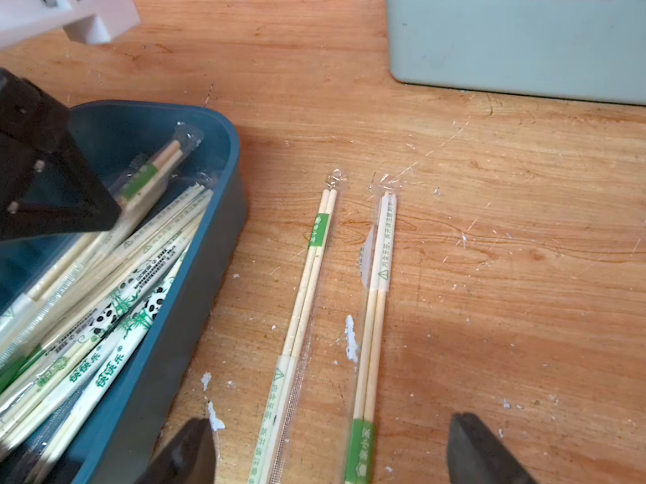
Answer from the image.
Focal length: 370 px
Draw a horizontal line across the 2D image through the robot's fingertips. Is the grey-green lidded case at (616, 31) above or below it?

Above

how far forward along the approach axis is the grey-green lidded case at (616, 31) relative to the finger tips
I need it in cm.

23.1 centimetres

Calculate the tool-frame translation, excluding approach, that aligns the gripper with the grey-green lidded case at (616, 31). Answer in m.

Right 0.200 metres and up 0.084 metres

